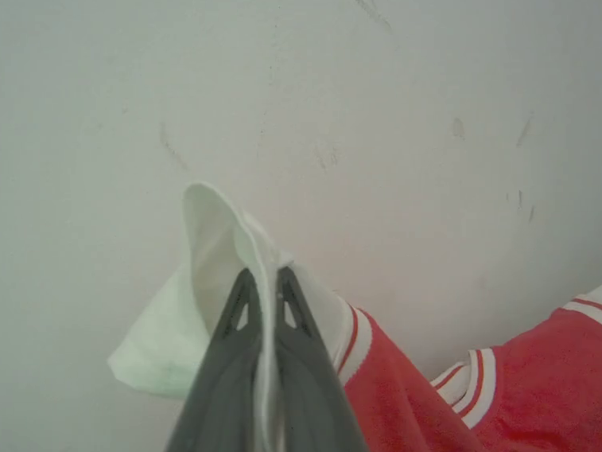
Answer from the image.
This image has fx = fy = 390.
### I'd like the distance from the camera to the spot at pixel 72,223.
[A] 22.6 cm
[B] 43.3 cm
A

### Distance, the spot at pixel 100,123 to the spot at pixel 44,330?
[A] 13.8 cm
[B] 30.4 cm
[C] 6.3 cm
A

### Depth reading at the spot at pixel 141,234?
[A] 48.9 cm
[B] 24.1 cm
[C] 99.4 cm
B

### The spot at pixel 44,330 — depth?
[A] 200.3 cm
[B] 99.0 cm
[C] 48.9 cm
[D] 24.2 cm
D

